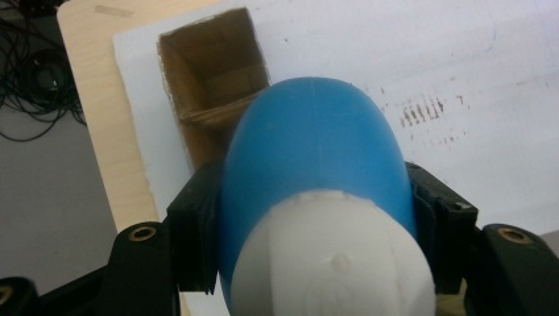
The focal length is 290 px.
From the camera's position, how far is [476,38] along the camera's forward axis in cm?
45.1

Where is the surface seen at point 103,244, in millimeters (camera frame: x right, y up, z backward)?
(-714, -347, -1149)

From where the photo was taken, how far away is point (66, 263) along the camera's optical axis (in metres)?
1.159

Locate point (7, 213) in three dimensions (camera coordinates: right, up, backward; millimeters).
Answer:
(-1126, -229, -1174)

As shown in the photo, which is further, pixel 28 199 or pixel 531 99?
pixel 28 199

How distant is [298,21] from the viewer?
18.14 inches

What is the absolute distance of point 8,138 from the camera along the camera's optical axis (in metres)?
1.175

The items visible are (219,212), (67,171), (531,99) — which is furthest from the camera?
(67,171)

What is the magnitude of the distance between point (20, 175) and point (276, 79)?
51.07 inches

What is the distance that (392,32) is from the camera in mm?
456

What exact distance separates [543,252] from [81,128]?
1.404m

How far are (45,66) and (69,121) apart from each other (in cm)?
23.4

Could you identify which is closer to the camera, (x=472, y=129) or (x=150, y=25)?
(x=472, y=129)

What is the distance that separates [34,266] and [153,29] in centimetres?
124.4

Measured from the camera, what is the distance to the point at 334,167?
75mm

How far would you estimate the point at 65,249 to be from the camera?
115.9cm

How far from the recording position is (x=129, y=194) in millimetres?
485
